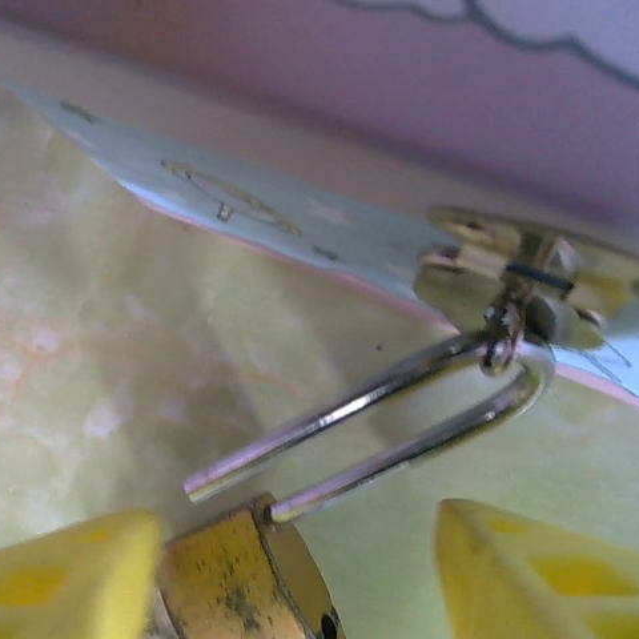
(1) Give the lateral move that would center the gripper on the padlock at x=240, y=575. [mm] Number only. Count right as positive.
Solution: -9
(2) depth from camera for the padlock at x=240, y=575
[mm] Number only.
Solution: 86
